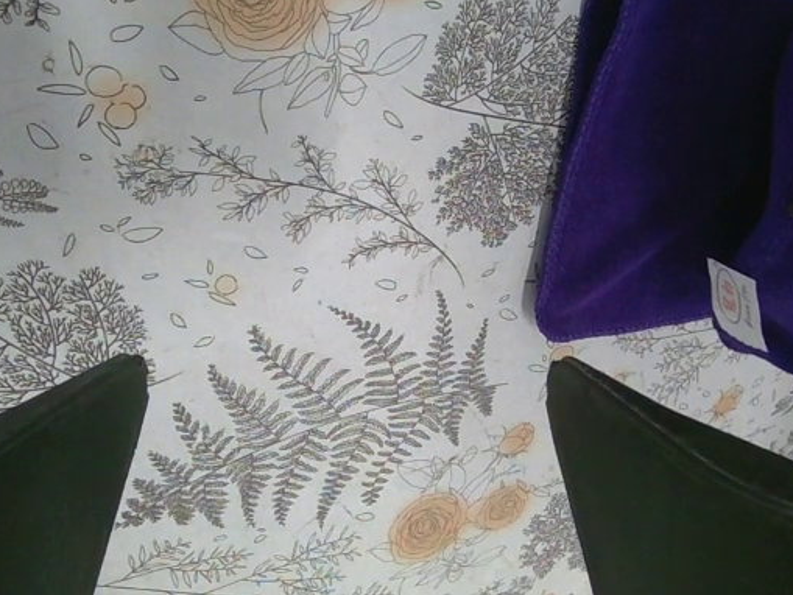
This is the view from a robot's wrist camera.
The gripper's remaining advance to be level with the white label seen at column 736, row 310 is 7 centimeters.
